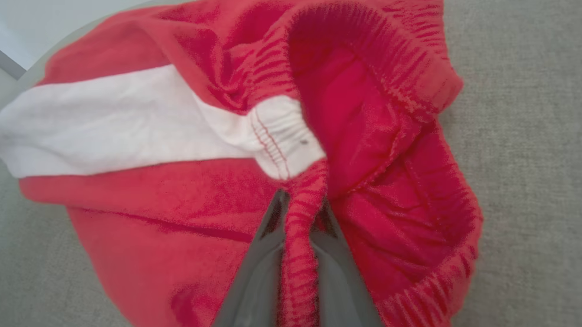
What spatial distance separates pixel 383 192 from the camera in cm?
10.8

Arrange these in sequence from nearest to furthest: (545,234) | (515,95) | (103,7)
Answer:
1. (545,234)
2. (515,95)
3. (103,7)

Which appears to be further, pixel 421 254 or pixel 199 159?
pixel 199 159

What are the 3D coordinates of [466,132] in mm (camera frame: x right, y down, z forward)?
(70, -12, 111)

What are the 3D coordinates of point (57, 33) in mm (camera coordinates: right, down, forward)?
(-662, -370, 837)

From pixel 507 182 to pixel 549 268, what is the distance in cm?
3.0

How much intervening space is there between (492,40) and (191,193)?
15.6 cm

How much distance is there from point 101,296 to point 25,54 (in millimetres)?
1191

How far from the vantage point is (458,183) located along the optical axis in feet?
0.317

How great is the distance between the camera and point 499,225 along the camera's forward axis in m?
0.093

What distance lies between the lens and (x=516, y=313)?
0.267ft

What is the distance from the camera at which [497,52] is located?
124 mm

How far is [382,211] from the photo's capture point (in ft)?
0.349

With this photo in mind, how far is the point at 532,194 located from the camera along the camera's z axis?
0.093 metres

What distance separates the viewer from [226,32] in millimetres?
131

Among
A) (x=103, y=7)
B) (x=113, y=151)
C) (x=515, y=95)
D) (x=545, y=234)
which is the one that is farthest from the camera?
(x=103, y=7)

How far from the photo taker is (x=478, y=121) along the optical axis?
0.366ft

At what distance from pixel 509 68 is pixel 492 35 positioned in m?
0.023

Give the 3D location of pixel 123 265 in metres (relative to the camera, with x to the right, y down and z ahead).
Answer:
(-0.077, 0.047, 0.136)

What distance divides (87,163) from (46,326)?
0.090 metres

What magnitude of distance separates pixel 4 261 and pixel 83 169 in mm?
111

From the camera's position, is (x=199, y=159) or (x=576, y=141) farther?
(x=199, y=159)

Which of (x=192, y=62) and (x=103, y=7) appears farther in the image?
(x=103, y=7)
